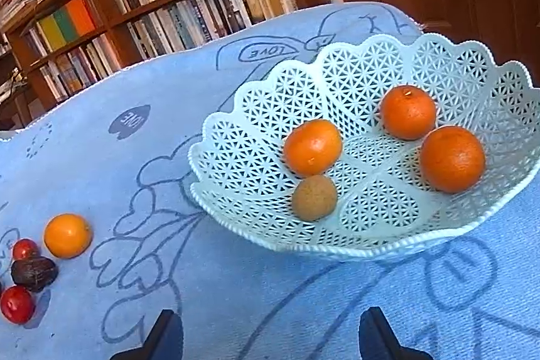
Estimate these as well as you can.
- Distance of the orange fruit near (454, 161) from the lens (inches)? Roughly is fine.
- 7 inches.
- 2 inches wide hole, the small tan-brown round fruit near (314, 198) pass or not
Reply YES or NO.
- YES.
- What's the straight distance from the pale blue lattice basket near (387, 212) over to the red cherry tomato near (17, 303) (inches)? Roughly is fine.
- 11 inches.
